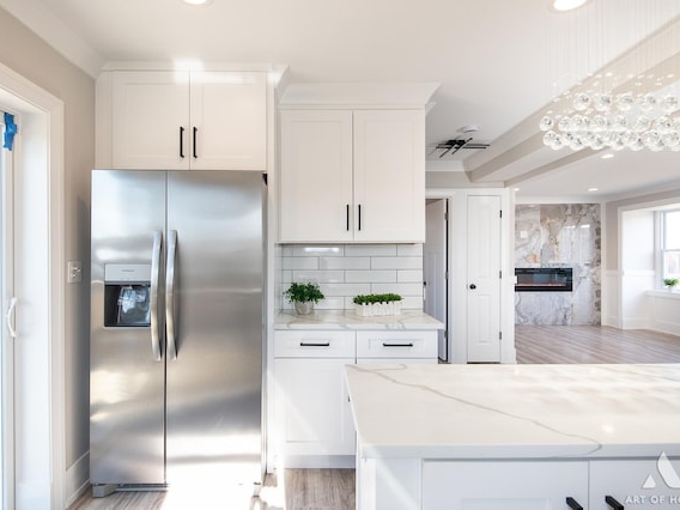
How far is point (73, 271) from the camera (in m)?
2.045
